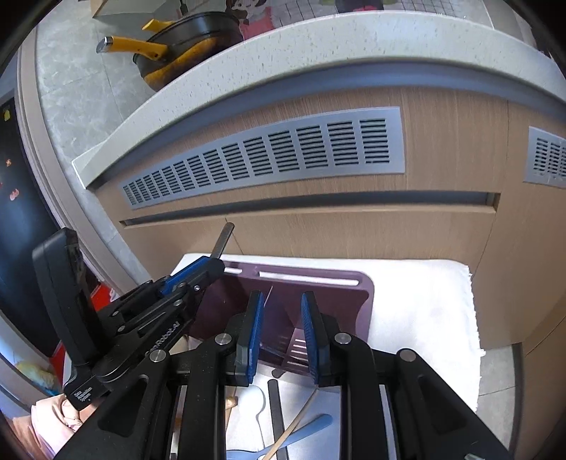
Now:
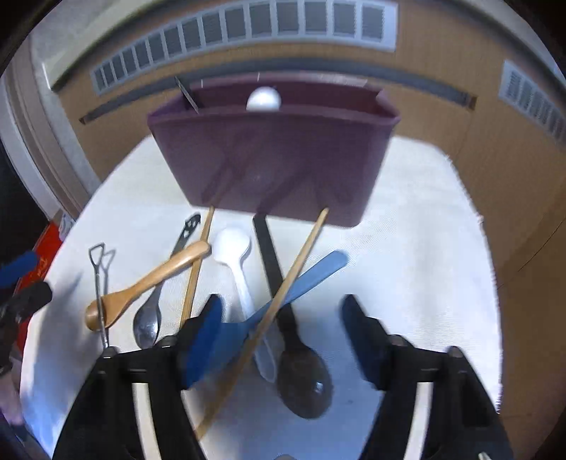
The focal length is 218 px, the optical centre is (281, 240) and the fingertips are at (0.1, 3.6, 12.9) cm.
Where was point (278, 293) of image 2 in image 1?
[279, 439]
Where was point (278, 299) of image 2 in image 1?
[279, 442]
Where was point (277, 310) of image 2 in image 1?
[276, 450]
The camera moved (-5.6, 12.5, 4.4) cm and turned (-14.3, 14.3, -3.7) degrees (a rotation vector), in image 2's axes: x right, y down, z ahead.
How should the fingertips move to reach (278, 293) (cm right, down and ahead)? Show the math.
In image 1: (279, 439)
Lens distortion: too large to triangulate
Depth ≈ 14.5 cm
Right of the camera = (x − centre x) × depth / focal length = (278 − 281) × 14.5 / 218 = -0.2 cm
Down from the camera = (y − centre y) × depth / focal length = (293 − 240) × 14.5 / 218 = 3.5 cm
Offset = (right, down, depth) − fingertips = (-0.2, 3.5, 14.5) − (0.1, 3.6, 12.9) = (-0.3, -0.1, 1.6) cm
Is that point where the fingertips would close? no
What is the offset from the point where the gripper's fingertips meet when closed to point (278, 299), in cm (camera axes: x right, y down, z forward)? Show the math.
In image 1: (279, 442)
Lens distortion: too large to triangulate
Depth ≈ 14.3 cm
Right of the camera = (x − centre x) × depth / focal length = (278 − 281) × 14.3 / 218 = -0.2 cm
Down from the camera = (y − centre y) × depth / focal length = (299 − 240) × 14.3 / 218 = 3.9 cm
Offset = (right, down, depth) − fingertips = (-0.2, 3.9, 14.3) − (0.1, 3.6, 12.9) = (-0.3, 0.3, 1.4) cm
Is that point where the fingertips would close? maybe
